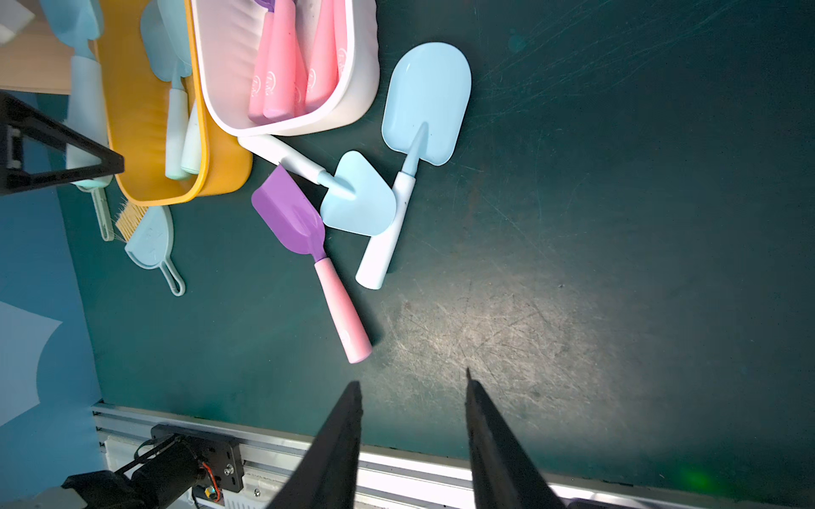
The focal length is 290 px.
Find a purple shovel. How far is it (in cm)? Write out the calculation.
Position in the image: (281, 204)
Edge pixels: (267, 179), (371, 349)
Size in the image = √((371 − 267)² + (349 − 179)²) = 199 px
Actual size ≈ 19.9 cm
Distance = focal length × actual size ÷ size in the image = 290 × 19.9 ÷ 199 = 29.0 cm
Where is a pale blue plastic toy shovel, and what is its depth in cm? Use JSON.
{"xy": [431, 80], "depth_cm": 23.7}
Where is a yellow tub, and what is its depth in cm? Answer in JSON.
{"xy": [137, 94], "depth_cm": 34.8}
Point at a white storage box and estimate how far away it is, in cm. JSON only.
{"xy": [227, 22], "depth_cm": 27.7}
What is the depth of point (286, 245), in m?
0.319
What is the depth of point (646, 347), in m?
0.209
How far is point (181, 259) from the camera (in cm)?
40.2
